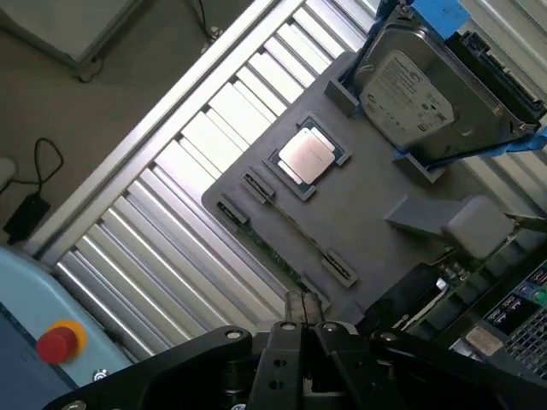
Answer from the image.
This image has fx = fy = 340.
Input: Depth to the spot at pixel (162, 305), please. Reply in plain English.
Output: The spot at pixel (162, 305) appears at a camera distance of 35 cm.
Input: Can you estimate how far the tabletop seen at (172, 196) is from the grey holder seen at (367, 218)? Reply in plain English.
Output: The direct distance between the grey holder seen at (367, 218) and the tabletop seen at (172, 196) works out to 20 cm.
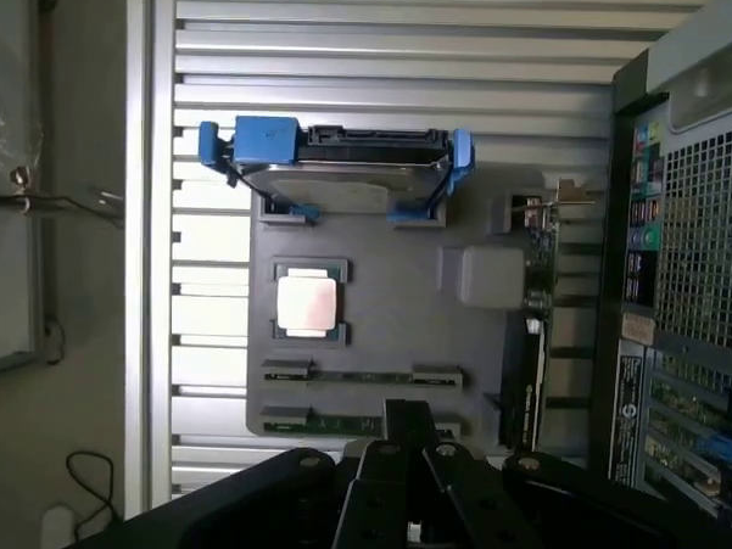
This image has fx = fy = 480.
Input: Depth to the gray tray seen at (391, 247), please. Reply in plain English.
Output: The gray tray seen at (391, 247) appears at a camera distance of 36 cm.
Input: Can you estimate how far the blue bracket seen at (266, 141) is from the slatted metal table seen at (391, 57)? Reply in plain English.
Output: The direct distance between the slatted metal table seen at (391, 57) and the blue bracket seen at (266, 141) works out to 20 cm.
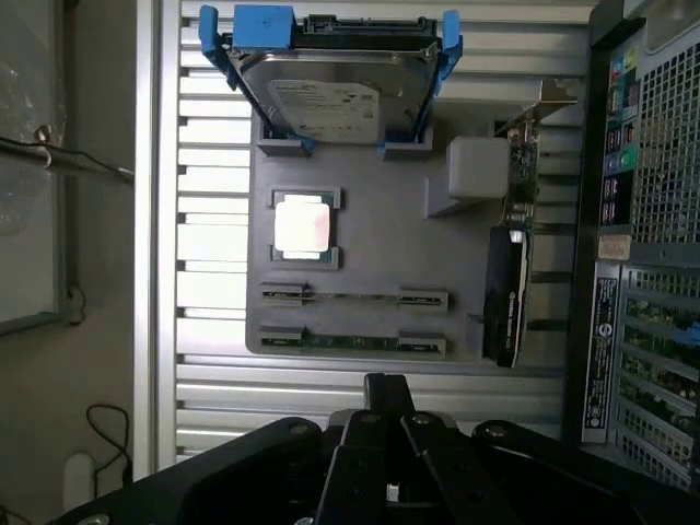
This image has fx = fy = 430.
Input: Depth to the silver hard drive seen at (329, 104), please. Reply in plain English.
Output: The silver hard drive seen at (329, 104) appears at a camera distance of 25 cm.
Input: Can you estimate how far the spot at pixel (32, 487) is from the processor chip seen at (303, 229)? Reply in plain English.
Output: The direct distance between the processor chip seen at (303, 229) and the spot at pixel (32, 487) works out to 149 cm.
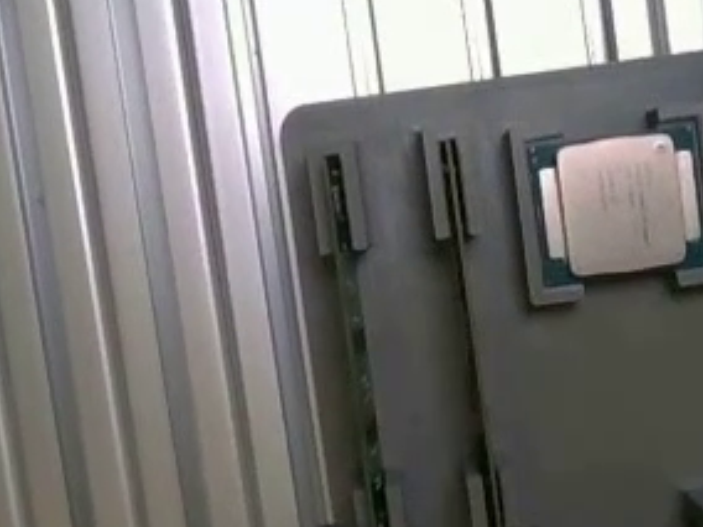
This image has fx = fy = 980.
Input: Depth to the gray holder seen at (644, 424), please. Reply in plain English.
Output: The gray holder seen at (644, 424) appears at a camera distance of 32 cm.
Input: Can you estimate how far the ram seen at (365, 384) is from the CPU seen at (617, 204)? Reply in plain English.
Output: The direct distance between the CPU seen at (617, 204) and the ram seen at (365, 384) works out to 10 cm.
